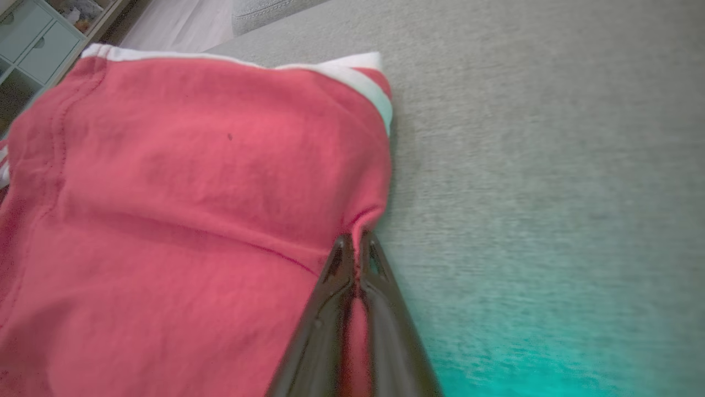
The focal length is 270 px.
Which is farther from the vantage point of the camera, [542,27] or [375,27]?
[375,27]

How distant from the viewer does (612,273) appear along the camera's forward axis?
76mm

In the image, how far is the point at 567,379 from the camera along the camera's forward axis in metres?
0.071

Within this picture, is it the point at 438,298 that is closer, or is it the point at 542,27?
the point at 438,298

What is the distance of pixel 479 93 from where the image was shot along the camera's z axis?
0.117 meters

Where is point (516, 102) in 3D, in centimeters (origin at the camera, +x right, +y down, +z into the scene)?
(6.7, -4.8, 10.9)

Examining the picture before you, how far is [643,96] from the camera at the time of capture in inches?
3.62

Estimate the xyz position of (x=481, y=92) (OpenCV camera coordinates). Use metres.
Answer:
(0.056, -0.055, 0.117)

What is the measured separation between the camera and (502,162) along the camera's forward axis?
0.100 meters

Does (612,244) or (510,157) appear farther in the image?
(510,157)

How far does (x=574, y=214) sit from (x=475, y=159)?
0.038 m

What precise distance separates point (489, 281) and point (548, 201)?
0.034m

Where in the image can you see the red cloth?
(357, 242)

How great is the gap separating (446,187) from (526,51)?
77 mm

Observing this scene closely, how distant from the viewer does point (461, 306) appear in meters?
0.087

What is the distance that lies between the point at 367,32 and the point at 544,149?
134mm

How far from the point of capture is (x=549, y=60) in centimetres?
11.2

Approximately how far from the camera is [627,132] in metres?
0.089
